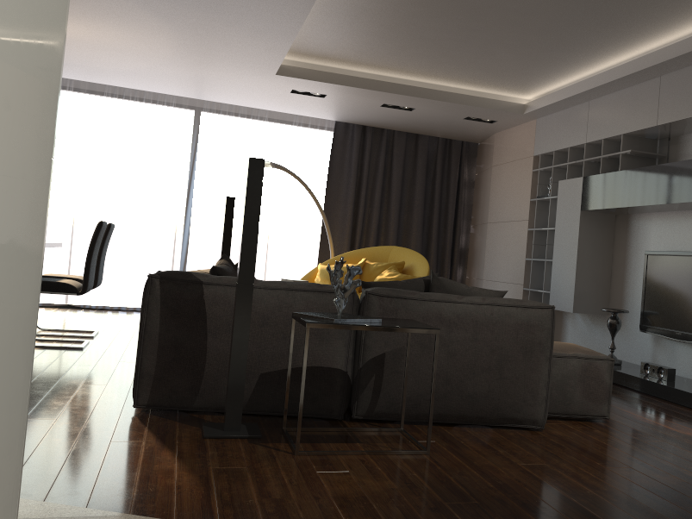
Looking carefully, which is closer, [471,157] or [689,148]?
[689,148]

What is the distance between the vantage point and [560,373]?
4276mm

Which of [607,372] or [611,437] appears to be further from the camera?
[607,372]

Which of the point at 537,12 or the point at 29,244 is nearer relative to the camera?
the point at 29,244

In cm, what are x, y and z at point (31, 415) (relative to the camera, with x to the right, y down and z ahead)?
(-143, 72, 376)

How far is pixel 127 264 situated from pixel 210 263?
0.93 m

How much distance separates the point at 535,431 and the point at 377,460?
3.77 feet

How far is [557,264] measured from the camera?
7230mm

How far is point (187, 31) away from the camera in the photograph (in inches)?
241

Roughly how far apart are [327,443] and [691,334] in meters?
3.37

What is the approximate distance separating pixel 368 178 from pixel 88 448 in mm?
6931

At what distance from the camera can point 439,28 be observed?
5839 millimetres

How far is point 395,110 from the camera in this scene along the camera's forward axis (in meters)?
8.38

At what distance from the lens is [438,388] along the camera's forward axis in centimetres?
392

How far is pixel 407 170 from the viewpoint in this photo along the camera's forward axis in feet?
32.7

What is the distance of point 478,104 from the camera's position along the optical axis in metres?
7.70

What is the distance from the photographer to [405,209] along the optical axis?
9.99m

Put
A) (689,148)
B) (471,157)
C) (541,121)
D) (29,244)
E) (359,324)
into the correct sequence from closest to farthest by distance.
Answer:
(29,244) → (359,324) → (689,148) → (541,121) → (471,157)

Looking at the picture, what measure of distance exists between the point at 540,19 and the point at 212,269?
2.94 metres

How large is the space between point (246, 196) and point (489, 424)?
1.74 metres

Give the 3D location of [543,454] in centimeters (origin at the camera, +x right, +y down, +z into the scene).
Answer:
(92, 92, 349)

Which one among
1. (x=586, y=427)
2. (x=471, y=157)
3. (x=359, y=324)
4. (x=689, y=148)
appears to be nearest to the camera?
(x=359, y=324)

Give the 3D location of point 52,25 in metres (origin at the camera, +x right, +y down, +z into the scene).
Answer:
(-0.39, -0.32, 1.09)
